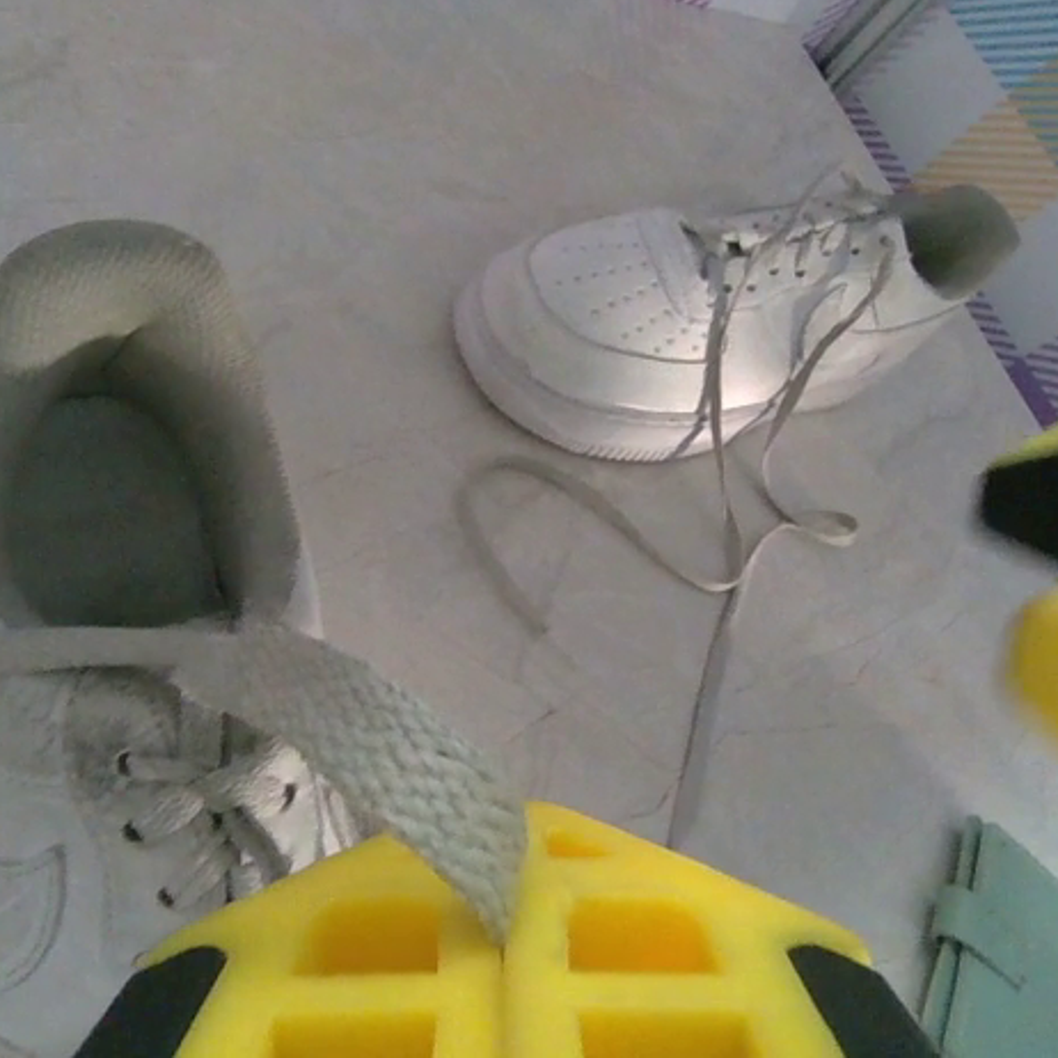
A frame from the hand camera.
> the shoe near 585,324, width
Around 3.5 in
